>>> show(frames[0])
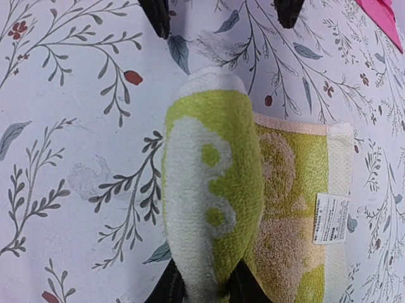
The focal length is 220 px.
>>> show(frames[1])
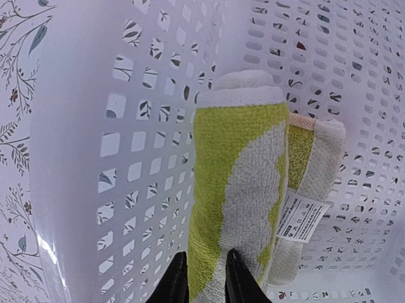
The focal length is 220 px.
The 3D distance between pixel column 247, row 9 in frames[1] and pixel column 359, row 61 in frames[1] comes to 9.2 centimetres.
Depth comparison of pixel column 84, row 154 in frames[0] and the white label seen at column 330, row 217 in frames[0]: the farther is the white label seen at column 330, row 217 in frames[0].
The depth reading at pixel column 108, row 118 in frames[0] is 10.3 centimetres.
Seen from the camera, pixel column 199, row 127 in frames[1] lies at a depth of 8.0 centimetres.
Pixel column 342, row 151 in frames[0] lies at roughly 12.9 centimetres from the camera.
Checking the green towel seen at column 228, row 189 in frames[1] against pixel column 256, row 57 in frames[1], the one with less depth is the green towel seen at column 228, row 189 in frames[1].
